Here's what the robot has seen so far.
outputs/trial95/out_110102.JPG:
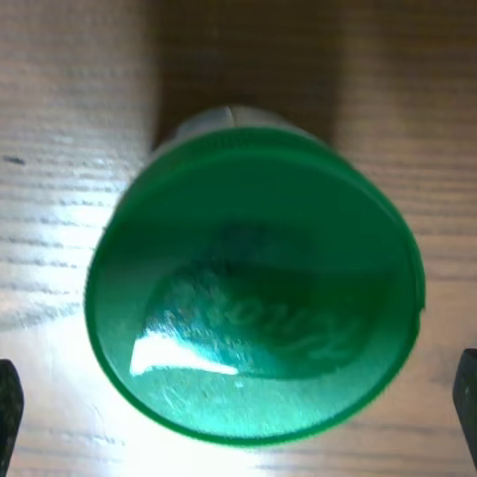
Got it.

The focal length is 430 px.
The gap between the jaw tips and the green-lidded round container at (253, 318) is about 2 cm.
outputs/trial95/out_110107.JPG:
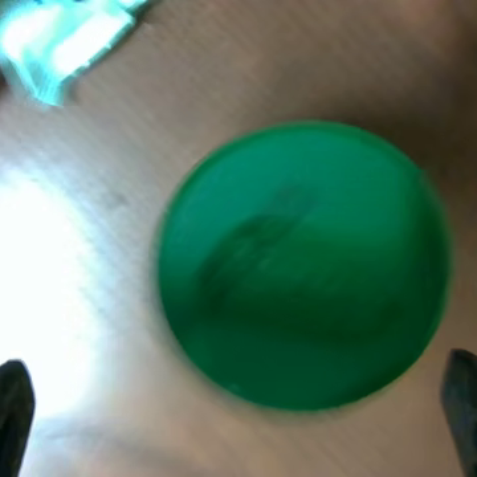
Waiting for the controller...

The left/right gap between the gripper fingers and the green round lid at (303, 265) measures 2 cm right.
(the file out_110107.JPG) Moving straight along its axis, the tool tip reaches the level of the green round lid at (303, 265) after 2 cm.
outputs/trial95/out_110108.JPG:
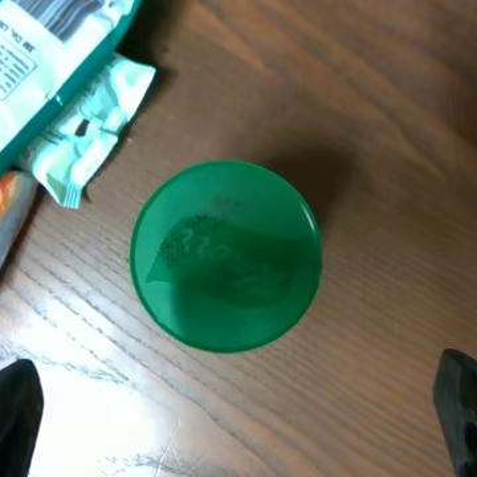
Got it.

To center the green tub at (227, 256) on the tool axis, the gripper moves 0 cm left and 1 cm up.
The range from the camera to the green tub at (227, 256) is 13 cm.
